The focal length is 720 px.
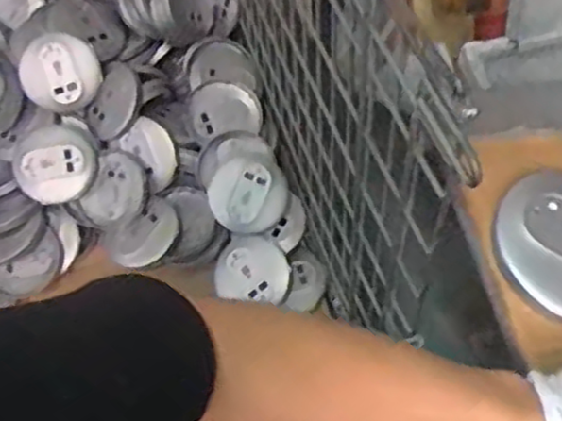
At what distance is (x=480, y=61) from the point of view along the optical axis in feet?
2.23

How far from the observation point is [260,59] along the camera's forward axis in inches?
47.37

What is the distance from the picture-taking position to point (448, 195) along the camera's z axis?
567 mm

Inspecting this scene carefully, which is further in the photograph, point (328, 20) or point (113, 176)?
point (113, 176)

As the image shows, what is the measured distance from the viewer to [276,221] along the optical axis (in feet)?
3.84

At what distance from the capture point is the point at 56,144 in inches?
44.39

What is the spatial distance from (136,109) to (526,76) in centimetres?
65.0

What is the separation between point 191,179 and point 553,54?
64.9 cm

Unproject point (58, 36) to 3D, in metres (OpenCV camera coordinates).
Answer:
(-0.338, -0.264, 1.098)

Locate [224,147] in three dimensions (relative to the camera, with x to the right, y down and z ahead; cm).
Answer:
(-9.1, -10.1, 116.4)

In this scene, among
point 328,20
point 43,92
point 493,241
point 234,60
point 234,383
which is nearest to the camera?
point 234,383

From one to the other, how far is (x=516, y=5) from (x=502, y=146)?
154mm

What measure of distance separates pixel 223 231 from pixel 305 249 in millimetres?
139

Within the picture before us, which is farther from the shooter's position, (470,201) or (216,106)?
(216,106)

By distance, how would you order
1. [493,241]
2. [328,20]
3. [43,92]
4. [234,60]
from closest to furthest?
[493,241], [328,20], [43,92], [234,60]

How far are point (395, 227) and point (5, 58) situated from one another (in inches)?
27.40

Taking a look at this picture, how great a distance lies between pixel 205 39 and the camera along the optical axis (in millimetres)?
1264

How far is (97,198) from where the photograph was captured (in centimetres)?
117.0

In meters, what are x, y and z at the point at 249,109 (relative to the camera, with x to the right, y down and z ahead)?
(-0.051, -0.168, 1.193)

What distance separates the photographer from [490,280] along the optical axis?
53.2cm

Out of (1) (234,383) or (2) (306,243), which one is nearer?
(1) (234,383)

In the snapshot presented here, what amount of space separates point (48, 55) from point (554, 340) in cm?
85.6

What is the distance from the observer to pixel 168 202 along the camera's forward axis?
119.0cm
